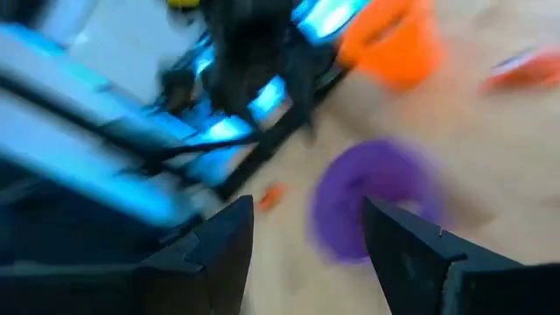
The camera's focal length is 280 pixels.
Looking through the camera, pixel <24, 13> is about 253.4 cm away.
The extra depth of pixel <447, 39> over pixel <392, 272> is 40.9 cm.
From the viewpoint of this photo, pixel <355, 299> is 37.3 cm away.
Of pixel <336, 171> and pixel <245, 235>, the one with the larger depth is pixel <336, 171>.
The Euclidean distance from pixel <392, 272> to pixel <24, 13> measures 366.8 cm.
